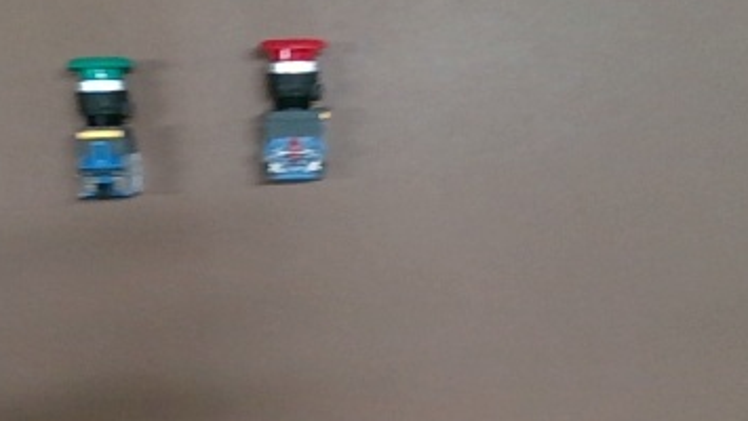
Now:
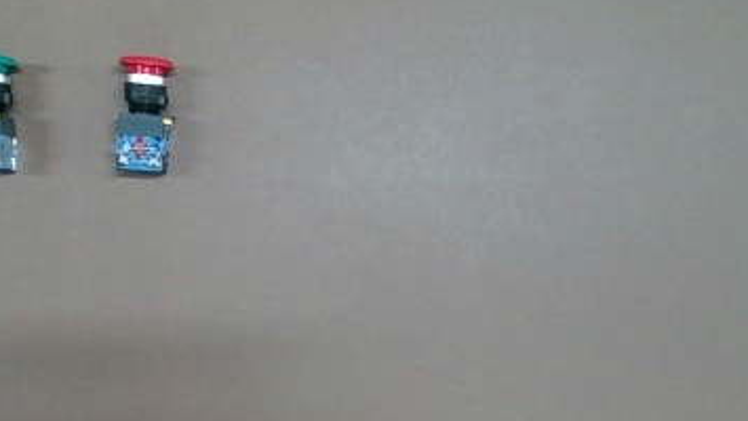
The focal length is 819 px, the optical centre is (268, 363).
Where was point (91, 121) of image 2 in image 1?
[227, 120]
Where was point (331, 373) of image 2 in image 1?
[530, 387]
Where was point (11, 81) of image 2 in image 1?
[128, 84]
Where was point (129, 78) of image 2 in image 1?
[273, 68]
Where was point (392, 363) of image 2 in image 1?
[601, 368]
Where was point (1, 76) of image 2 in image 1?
[116, 82]
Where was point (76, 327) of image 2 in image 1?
[230, 365]
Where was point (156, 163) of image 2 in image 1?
[315, 168]
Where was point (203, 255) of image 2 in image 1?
[372, 267]
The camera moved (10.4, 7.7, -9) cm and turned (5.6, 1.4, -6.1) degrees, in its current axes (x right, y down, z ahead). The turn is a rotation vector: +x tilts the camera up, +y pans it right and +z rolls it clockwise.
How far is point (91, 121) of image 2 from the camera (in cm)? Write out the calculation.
Match in image 1: (227, 120)
Lens distortion: small
Without the rotation = (227, 120) rotated by (-5.6, -1.4, 6.1) degrees = (229, 201)
Shift in x = 229 - 91 = 138 px
Pixels from centre = 229 - 268 = -39 px
Depth = (focal length × move right - pixels from centre × move ahead) / shift = (819 × 10.4 - (-39) × (-9)) / 138 = (8517.6 - 351) / 138 = 8166.6 / 138 = 59.2 cm
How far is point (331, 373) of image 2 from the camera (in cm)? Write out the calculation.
Match in image 1: (530, 387)
Lens distortion: small
Without the rotation = (530, 387) rotated by (-5.6, -1.4, 6.1) degrees = (502, 494)
Shift in x = 502 - 331 = 171 px
Pixels from centre = 502 - 268 = 234 px
Depth = (focal length × move right - pixels from centre × move ahead) / shift = (819 × 10.4 - 234 × (-9)) / 171 = (8517.6 - (-2106)) / 171 = 10623.6 / 171 = 62.1 cm
